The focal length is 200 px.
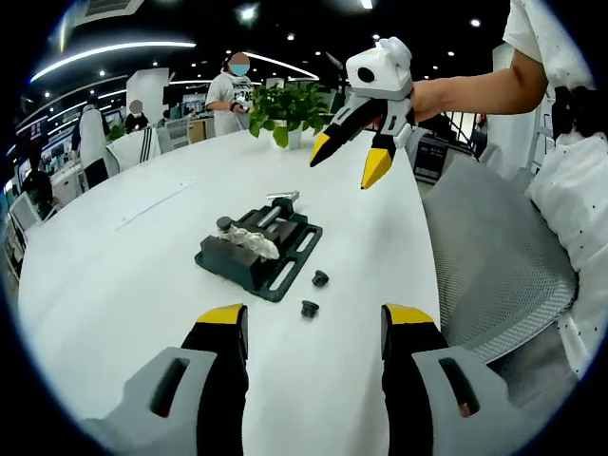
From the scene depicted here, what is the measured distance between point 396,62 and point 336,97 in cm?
181.0

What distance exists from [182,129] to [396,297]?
3057 millimetres

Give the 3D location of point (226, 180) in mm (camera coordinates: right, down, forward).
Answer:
(-227, -113, 509)

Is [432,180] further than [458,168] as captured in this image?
Yes

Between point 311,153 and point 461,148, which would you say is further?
point 461,148

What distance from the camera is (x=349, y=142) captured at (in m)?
1.059

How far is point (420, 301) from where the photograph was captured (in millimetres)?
212

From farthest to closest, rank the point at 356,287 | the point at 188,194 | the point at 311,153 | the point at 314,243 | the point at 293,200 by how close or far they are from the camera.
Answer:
1. the point at 311,153
2. the point at 188,194
3. the point at 293,200
4. the point at 314,243
5. the point at 356,287

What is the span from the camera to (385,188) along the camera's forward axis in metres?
0.526

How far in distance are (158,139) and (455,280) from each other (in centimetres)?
133.8

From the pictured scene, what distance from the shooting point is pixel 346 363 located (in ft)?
0.494

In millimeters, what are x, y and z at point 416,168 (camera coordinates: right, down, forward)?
(1634, -818, 2684)

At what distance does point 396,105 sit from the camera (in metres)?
0.204

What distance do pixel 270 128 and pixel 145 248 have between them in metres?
0.628

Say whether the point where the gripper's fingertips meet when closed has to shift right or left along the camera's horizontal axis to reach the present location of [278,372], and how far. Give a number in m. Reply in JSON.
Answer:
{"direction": "left", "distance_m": 0.031}

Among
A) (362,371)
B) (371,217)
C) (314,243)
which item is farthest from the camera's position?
(371,217)

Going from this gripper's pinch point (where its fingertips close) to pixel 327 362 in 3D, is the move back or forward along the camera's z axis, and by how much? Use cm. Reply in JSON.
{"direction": "forward", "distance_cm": 3.6}

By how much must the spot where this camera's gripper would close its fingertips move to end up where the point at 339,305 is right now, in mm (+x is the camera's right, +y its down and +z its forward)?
(30, 35, 95)

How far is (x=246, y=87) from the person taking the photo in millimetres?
1268

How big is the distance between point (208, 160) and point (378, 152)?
2.296 feet

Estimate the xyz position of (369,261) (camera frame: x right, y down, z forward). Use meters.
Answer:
(0.085, 0.057, 0.276)

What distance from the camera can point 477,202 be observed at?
10.41 inches

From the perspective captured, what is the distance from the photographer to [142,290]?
0.613 ft

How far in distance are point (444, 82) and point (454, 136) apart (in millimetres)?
3332

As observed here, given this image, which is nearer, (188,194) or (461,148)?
(188,194)

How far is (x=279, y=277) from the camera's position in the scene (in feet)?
0.784

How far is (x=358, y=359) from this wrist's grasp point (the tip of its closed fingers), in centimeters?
9.1
